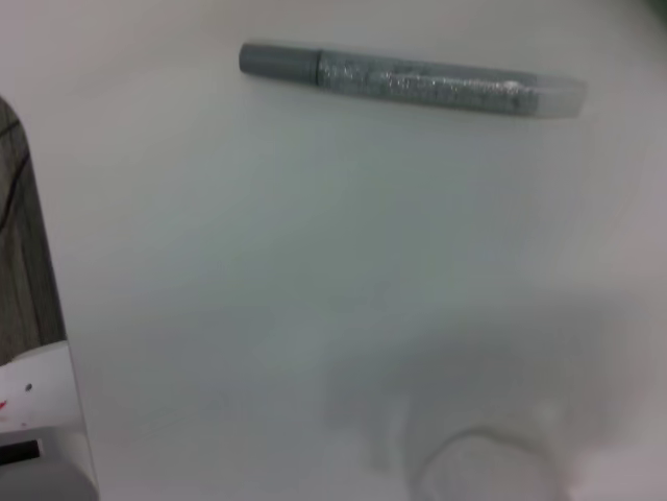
Camera distance of pixel <103, 404>? Answer: ~9.7 inches
Tell me how far into the scene pixel <461, 440> sits, measured from the camera. Answer: ~8.7 inches
Report the depth value at pixel <177, 222>. Answer: ~10.0 inches
What's the depth to pixel <38, 26>? Answer: ~11.1 inches
Let me check the distance from pixel <162, 205> to pixel <177, 222>. Answer: ~0.4 inches
How far is pixel <59, 135> from me, looking through this camera? Answer: ~10.6 inches
Judging from the image, how far is pixel <59, 135> from pixel <38, 26>? Answer: ~2.1 inches
Let me know the depth of pixel <443, 200>. Answer: ~9.3 inches
